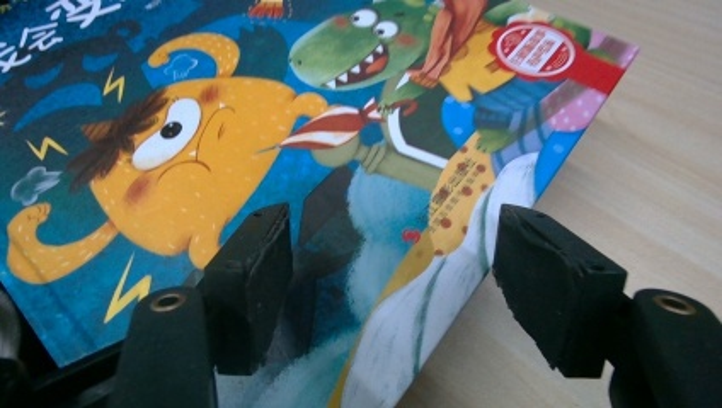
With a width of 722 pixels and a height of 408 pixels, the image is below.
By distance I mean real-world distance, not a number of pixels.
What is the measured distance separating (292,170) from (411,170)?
0.04m

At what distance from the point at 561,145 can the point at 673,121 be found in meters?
0.11

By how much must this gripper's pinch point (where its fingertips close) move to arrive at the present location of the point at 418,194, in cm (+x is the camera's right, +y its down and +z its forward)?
(1.0, -0.9, 0.9)

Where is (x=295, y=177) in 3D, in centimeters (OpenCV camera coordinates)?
(-2.2, -0.9, 12.7)

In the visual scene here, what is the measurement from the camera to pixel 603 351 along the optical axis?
2.68 inches

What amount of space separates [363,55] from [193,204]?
91 millimetres

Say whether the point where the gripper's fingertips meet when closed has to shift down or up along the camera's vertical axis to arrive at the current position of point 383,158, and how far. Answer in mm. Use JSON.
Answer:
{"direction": "up", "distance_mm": 22}

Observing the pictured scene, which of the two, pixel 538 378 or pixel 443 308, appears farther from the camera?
pixel 538 378

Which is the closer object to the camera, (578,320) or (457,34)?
(578,320)

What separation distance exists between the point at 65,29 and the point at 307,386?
0.676 ft

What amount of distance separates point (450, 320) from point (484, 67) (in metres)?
0.10

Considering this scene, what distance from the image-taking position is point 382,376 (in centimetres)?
9.6

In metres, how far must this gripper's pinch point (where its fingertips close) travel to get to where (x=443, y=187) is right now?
0.02

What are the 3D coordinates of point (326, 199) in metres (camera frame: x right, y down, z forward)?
(-0.011, -0.001, 0.122)

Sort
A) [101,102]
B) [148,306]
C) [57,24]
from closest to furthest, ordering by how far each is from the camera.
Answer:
[148,306] → [101,102] → [57,24]

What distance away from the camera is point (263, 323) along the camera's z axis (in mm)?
68

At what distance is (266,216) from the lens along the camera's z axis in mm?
83

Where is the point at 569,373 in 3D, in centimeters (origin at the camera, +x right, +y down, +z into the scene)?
(4.0, 3.3, 7.0)

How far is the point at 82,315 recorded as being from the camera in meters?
0.11

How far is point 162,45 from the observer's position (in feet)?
0.55

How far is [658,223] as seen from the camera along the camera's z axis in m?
0.16

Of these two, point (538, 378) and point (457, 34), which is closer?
point (538, 378)

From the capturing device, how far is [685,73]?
0.21 meters

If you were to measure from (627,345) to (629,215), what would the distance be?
4.95 inches

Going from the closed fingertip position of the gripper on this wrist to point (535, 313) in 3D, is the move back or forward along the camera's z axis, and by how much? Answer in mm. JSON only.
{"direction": "back", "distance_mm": 36}

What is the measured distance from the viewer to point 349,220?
118 mm

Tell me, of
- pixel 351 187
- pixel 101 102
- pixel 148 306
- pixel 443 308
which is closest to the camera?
pixel 148 306
